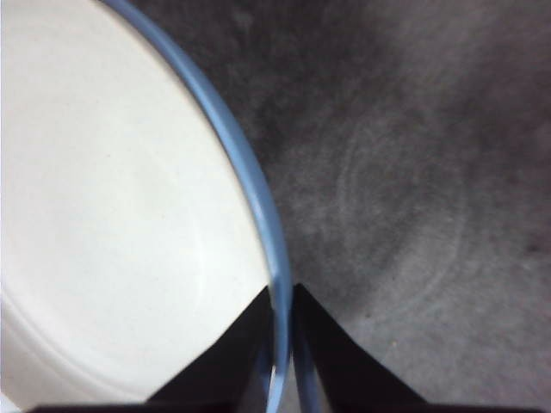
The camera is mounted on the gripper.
Please report the distance between the lens and point 450,169. Report lengths in mm. Just the number.
149

Find the depth of point 108,179. Report lengths in mm. Just the number.
149

Okay, point 401,299 versus point 115,106: which one's closer to the camera?
point 115,106

Measure how far point 401,299 and point 450,169 are from each other. Report lengths in mm. Just the number.
58

